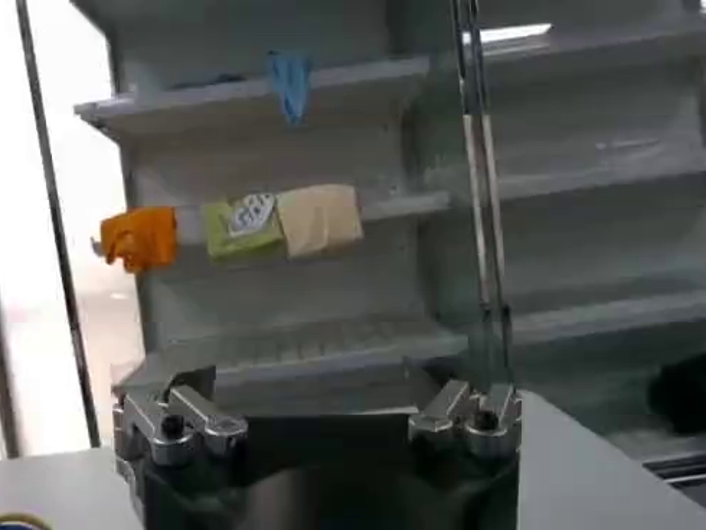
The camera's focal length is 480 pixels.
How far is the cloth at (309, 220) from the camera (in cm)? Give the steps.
True size: about 19.3 cm
Opposite edges: (281, 226), (358, 210)
Size in pixels = sqrt((358 - 281)^2 + (226 - 210)^2) = 79 px
Distance from the camera = focal length * true size / size in pixels = 480 * 19.3 / 79 = 117.3 cm
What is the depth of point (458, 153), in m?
1.097
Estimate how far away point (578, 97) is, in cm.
151.9
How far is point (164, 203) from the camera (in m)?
1.571
